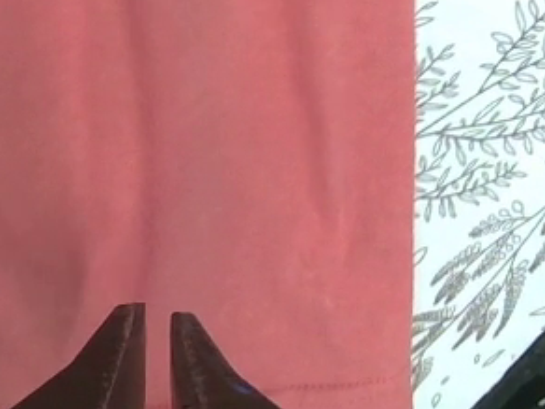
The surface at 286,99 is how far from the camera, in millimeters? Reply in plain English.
The surface at 286,99 sits about 185 mm away.

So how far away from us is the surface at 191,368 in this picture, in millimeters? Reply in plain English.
The surface at 191,368 sits about 107 mm away.

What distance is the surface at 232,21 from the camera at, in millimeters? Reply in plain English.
Looks like 173 mm.

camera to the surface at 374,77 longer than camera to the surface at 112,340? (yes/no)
Yes

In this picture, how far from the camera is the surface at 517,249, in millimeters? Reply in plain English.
233 mm or so.

